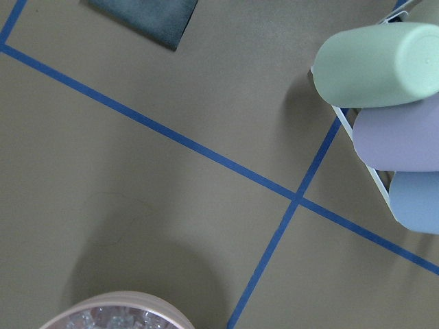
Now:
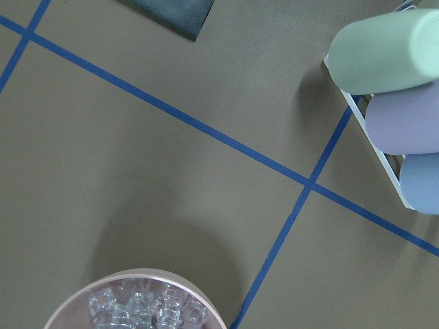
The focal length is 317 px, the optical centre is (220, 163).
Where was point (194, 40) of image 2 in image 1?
[174, 50]
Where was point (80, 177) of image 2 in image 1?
[57, 194]
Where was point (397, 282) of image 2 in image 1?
[388, 297]
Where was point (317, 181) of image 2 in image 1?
[304, 196]
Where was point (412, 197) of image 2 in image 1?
[402, 215]
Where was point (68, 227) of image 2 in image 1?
[46, 247]
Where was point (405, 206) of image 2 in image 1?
[396, 220]
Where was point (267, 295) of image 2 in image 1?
[254, 313]
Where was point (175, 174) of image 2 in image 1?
[156, 190]
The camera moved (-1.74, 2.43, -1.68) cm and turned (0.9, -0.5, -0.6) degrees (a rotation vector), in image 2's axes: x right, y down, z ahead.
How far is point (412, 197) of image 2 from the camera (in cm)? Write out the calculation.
Same point in image 1: (402, 215)
Lens distortion: small
Without the rotation = (402, 215) rotated by (-0.9, 0.5, 0.6) degrees = (406, 222)
Parallax in y = 222 - 197 = 25 px
Pixels from centre = 222 - 163 = 59 px
Depth = (focal length * move down - pixels from centre * move ahead) / parallax = (317 * 2.43 - 59 * (-1.68)) / 25 = (770.31 - (-99.12)) / 25 = 869.43 / 25 = 34.8 cm
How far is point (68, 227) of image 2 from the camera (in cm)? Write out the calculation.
Same point in image 1: (46, 247)
Lens distortion: small
Without the rotation = (46, 247) rotated by (-0.9, 0.5, 0.6) degrees = (48, 250)
Parallax in y = 250 - 227 = 23 px
Pixels from centre = 250 - 163 = 87 px
Depth = (focal length * move down - pixels from centre * move ahead) / parallax = (317 * 2.43 - 87 * (-1.68)) / 23 = (770.31 - (-146.16)) / 23 = 916.47 / 23 = 39.8 cm
